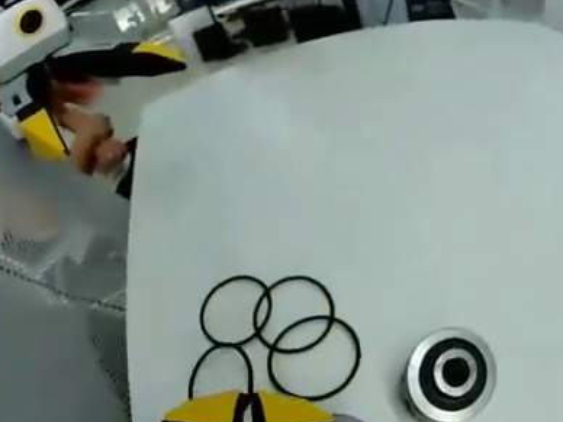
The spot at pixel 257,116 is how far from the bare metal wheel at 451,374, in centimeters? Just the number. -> 29.4
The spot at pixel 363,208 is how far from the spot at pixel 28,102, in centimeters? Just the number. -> 25.9
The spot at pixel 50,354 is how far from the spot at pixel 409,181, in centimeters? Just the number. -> 28.7
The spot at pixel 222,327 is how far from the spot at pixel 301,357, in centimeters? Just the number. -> 4.7
